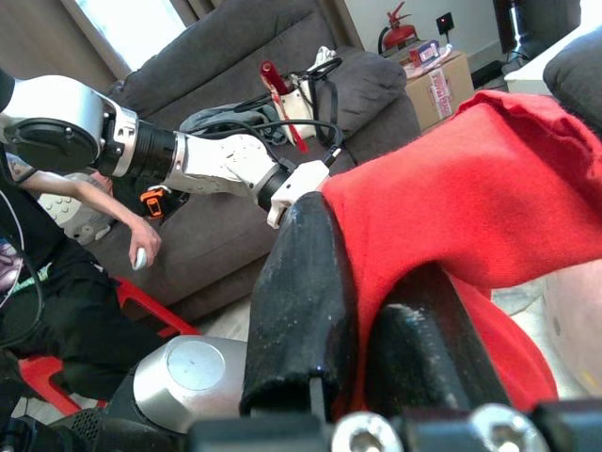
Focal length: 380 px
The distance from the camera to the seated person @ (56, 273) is 99.8 centimetres.
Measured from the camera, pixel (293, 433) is 4.9 centimetres away.
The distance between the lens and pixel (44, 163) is 34.2 centimetres.
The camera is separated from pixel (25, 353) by 93.6 centimetres.
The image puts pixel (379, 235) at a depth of 6.3 centimetres.
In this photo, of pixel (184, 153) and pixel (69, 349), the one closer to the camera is pixel (184, 153).
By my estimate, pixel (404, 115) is 108.6 centimetres from the camera.
